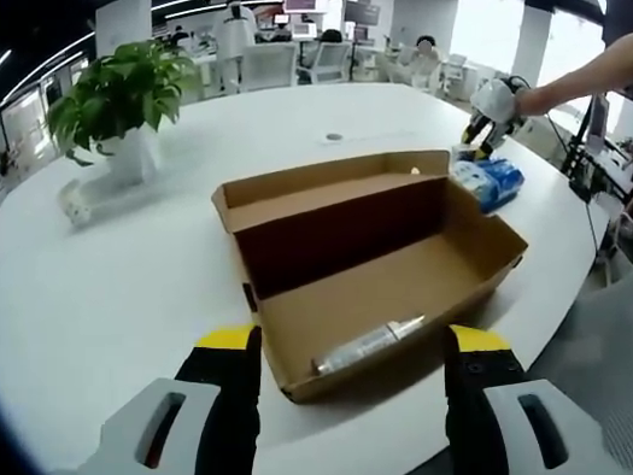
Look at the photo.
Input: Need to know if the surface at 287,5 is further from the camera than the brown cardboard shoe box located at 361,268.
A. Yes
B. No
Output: A
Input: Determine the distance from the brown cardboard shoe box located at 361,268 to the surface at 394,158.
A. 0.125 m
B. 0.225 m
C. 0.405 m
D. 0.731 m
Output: B
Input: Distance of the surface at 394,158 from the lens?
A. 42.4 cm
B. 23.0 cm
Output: A
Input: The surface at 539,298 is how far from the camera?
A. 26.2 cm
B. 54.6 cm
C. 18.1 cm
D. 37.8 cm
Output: A
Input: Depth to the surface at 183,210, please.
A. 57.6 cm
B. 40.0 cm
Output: B
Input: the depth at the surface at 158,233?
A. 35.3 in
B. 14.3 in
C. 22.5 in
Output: B
